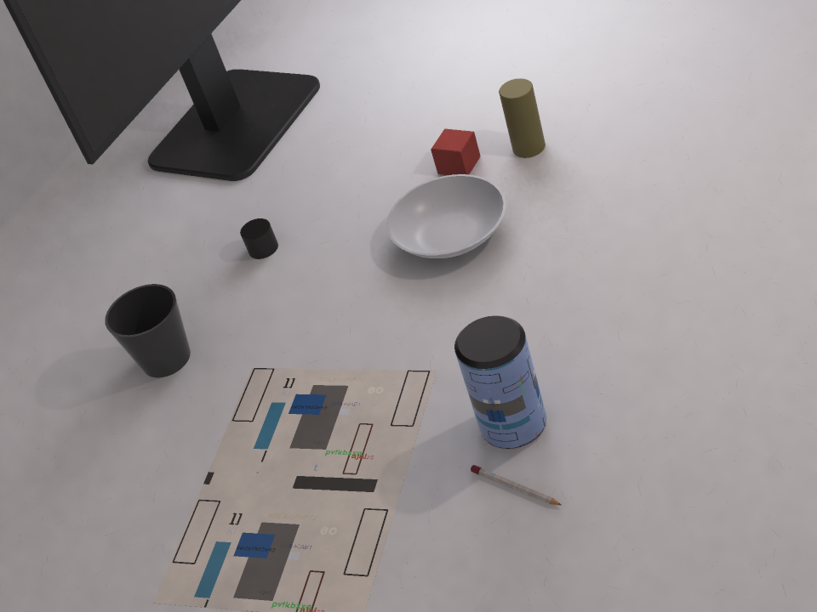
I need to know: is the can at (501, 381) over 0.64 m from the camera? Write 1 for yes and 0 for no.
1
I need to know: is the cup at (157, 342) over 0.7 m from the camera? Write 1 for yes and 0 for no.
1
I need to know: is the bowl at (446, 216) over 3 m from the camera? Write 1 for yes and 0 for no.
0
I need to know: is the spot at pixel (222, 31) over 0.96 m from the camera? Write 1 for yes and 0 for no.
1
I need to know: is the spot at pixel (140, 78) over 0.91 m from the camera? Write 1 for yes and 0 for no.
1
I need to know: is the pencil at (514, 485) over 2 m from the camera? Write 1 for yes and 0 for no.
0
